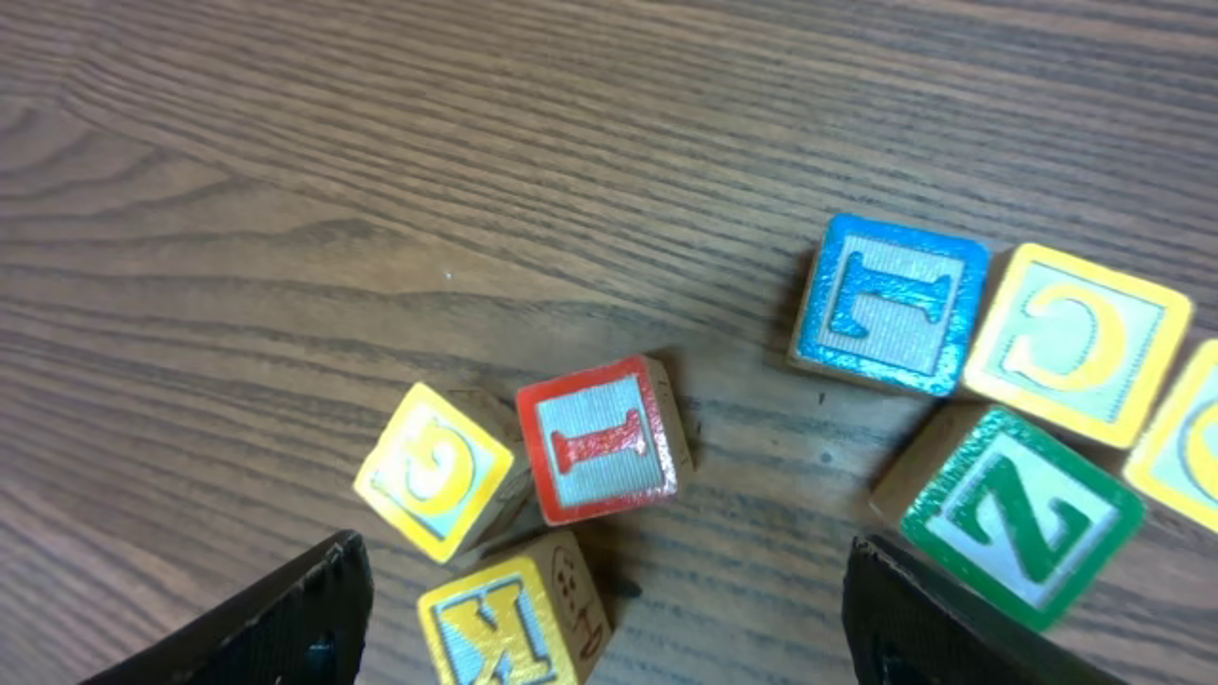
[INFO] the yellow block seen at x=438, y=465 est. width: 31 mm
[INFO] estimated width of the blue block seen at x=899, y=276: 30 mm
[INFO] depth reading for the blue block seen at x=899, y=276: 118 mm
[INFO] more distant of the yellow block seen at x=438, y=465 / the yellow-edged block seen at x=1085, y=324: the yellow block
